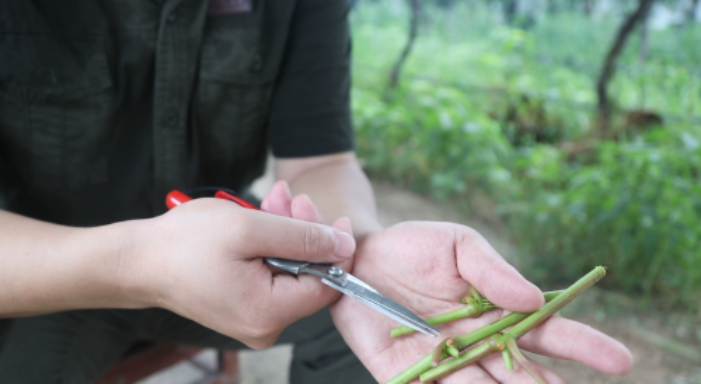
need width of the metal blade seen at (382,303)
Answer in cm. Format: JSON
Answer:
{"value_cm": 0.9}
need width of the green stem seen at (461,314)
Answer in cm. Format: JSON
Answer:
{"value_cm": 0.5}
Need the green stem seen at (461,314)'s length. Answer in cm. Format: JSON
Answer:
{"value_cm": 10.1}
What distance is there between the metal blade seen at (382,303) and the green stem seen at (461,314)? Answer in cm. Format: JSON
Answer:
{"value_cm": 5.0}
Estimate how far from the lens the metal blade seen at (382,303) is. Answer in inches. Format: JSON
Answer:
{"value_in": 18.8}
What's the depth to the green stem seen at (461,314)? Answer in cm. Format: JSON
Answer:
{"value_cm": 49.2}
